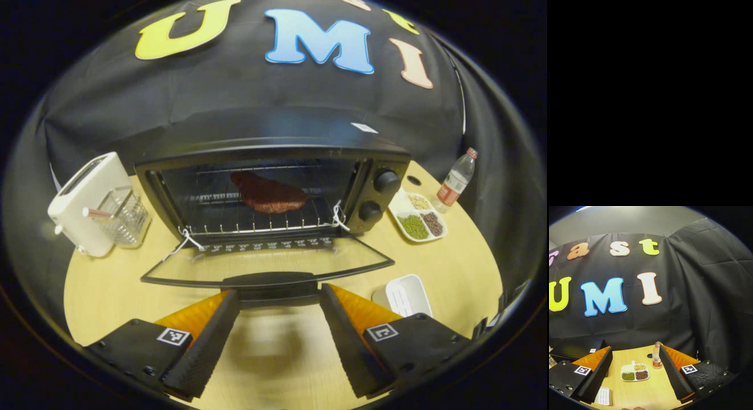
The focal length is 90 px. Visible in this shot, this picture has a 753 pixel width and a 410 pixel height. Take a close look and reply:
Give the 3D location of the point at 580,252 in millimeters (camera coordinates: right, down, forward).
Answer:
(-578, -570, 464)

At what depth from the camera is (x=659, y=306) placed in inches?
28.33

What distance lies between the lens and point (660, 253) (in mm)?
751

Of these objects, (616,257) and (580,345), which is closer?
(580,345)

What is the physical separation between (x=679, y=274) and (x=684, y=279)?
68 millimetres

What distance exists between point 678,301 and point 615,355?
68.8 cm

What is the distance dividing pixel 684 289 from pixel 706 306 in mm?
253

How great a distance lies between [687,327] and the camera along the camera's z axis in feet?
2.433

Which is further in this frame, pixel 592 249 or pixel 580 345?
pixel 592 249

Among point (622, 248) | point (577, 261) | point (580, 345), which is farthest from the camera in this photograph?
point (622, 248)

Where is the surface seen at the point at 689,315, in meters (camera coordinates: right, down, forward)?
(0.343, 0.072, 0.751)

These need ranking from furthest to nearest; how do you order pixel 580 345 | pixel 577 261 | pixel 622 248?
pixel 622 248, pixel 577 261, pixel 580 345

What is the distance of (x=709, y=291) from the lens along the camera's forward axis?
0.605m

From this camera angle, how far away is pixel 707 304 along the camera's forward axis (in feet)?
2.044

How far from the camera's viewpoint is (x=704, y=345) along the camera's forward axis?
0.586 meters

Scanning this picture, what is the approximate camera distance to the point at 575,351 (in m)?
0.287

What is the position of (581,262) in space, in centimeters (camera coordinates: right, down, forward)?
(-54.8, -44.2, 48.8)

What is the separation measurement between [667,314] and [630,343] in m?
0.397

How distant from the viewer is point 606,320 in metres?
0.598

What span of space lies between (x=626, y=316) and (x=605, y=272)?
42.8 cm

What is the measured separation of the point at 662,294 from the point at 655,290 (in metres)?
0.071

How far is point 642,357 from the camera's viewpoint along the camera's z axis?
0.510 metres
